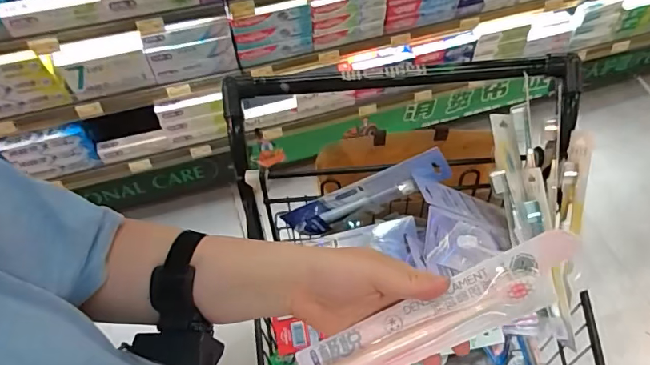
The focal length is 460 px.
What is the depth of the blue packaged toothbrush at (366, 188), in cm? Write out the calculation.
Opposite edges: (292, 229), (447, 162)
Actual size across the view ~ 23.5 cm
Size in the image = sqrt((447 - 292)**2 + (229 - 162)**2) = 169 px
Depth = focal length * actual size / size in the image = 460 * 23.5 / 169 = 64.0 cm
